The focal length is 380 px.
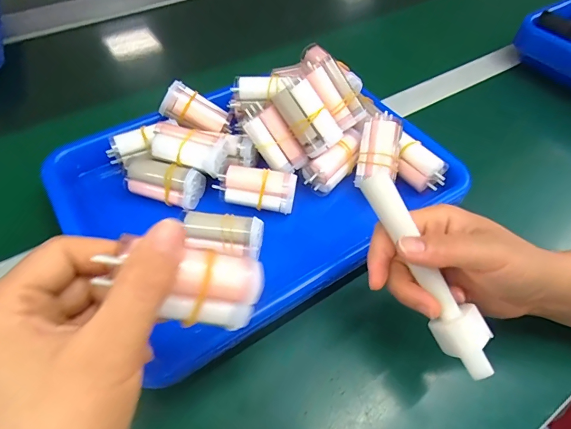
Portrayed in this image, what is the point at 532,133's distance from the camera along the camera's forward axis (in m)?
0.51

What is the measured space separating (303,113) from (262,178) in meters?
0.07

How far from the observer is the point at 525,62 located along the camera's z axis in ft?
1.68

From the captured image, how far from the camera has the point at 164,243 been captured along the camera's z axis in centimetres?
14.8

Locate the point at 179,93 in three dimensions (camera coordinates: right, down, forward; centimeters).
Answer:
(-10.1, -11.6, 36.1)

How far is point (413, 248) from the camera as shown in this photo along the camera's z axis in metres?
0.22

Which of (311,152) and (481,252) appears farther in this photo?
(311,152)

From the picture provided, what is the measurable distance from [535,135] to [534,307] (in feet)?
1.19

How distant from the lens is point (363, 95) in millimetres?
394

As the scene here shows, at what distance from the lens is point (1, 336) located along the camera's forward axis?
0.437ft

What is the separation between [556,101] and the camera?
0.49m

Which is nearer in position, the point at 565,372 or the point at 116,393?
the point at 116,393

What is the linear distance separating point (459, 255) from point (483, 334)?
0.05m

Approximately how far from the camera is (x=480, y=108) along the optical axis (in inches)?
20.21

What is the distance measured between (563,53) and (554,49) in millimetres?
12

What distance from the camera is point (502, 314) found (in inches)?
10.00

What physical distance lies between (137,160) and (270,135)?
0.12 m

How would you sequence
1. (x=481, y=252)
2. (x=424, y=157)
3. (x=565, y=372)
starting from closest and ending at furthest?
(x=481, y=252)
(x=565, y=372)
(x=424, y=157)

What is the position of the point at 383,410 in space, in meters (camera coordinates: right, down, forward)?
(0.080, 0.162, 0.312)

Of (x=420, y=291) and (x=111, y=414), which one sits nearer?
(x=111, y=414)

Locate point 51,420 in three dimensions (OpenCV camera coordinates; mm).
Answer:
(-76, 67, 123)

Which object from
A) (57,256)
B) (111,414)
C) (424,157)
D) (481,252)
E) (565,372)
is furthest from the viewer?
(424,157)

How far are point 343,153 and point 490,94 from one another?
295 millimetres
